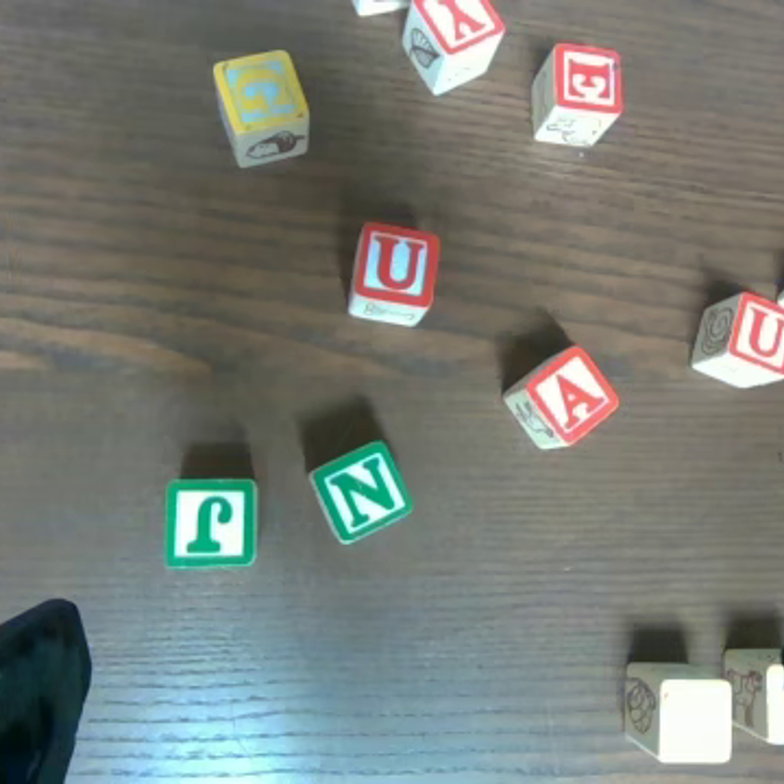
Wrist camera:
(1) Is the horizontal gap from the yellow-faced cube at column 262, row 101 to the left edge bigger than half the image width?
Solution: No
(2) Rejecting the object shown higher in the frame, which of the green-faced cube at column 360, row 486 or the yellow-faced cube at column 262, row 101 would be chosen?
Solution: The green-faced cube
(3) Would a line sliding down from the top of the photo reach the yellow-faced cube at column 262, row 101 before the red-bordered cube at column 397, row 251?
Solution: Yes
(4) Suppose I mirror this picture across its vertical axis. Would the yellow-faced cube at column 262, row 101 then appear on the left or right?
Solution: Right
